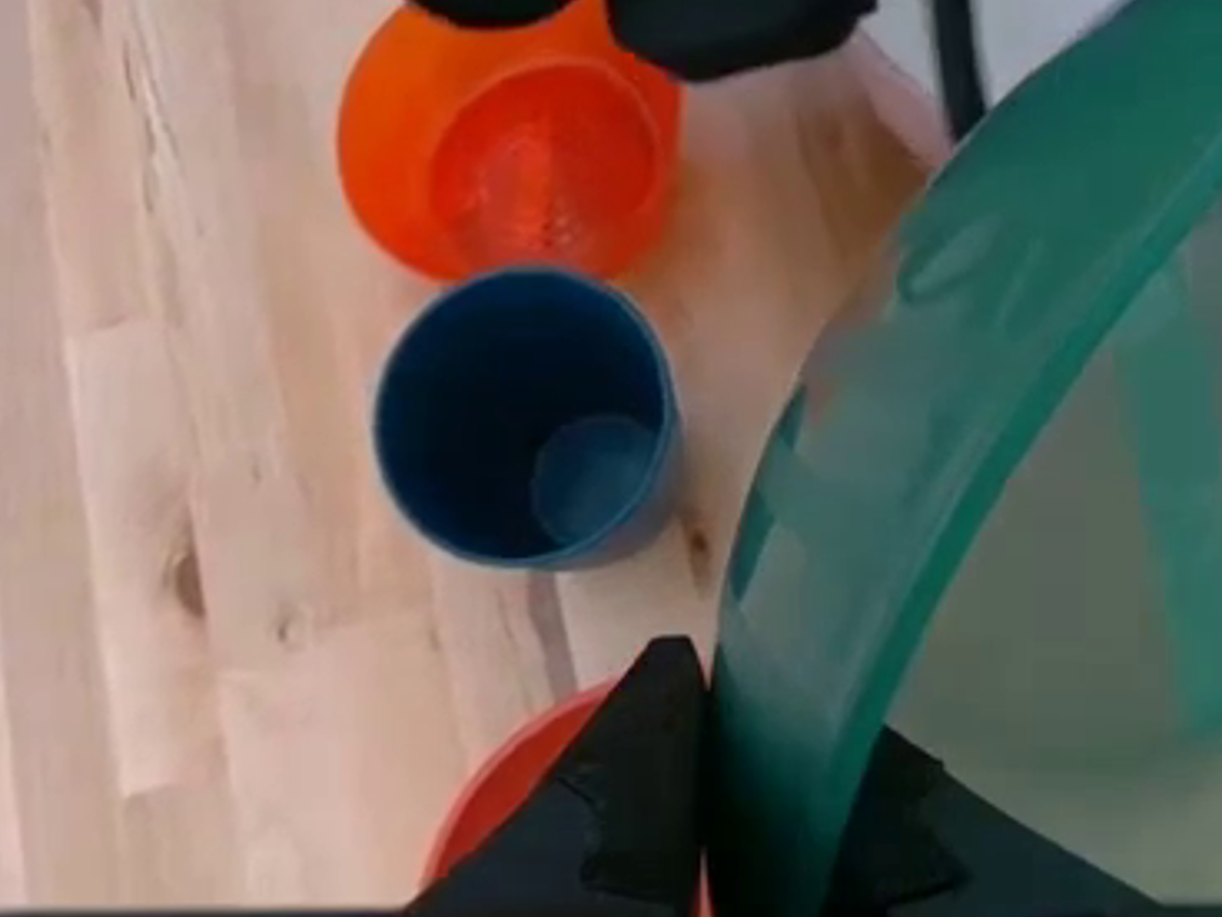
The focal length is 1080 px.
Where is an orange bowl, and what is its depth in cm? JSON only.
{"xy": [509, 127], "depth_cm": 40.1}
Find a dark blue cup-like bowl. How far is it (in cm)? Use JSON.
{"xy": [523, 413], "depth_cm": 35.2}
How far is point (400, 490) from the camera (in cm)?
27.5
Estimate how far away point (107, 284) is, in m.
0.427
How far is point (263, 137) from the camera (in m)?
0.424
